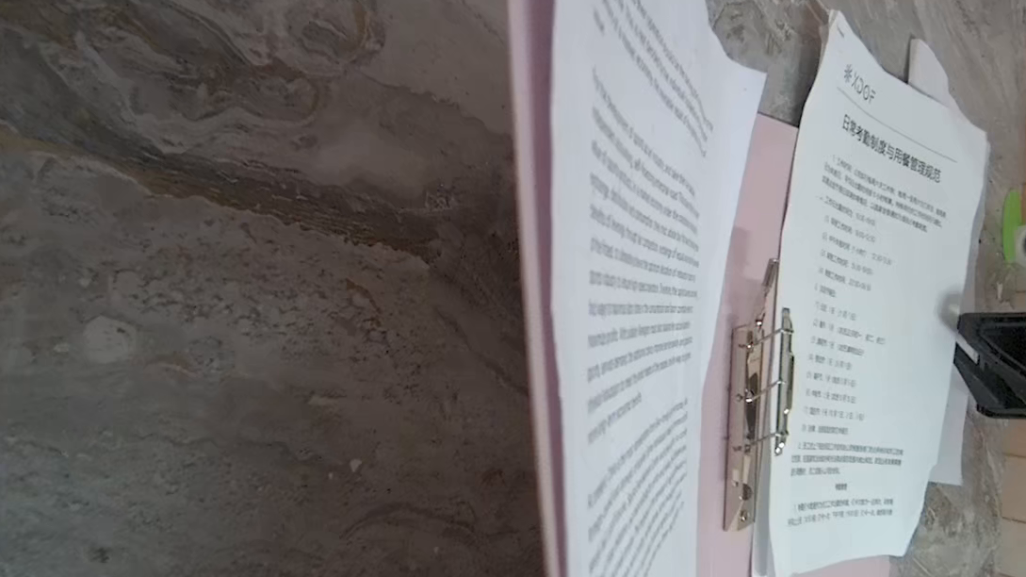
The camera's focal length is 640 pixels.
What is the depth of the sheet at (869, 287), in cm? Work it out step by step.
Physical size ≈ 31.7 cm
Edges: (825, 564), (902, 83)
Size in pixels = sqrt((902 - 825)^2 + (564 - 83)^2) = 487 px
Depth = focal length * physical size / size in pixels = 640 * 31.7 / 487 = 41.7 cm
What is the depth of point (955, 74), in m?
0.55
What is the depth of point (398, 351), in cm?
19.8
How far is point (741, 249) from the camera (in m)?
0.32
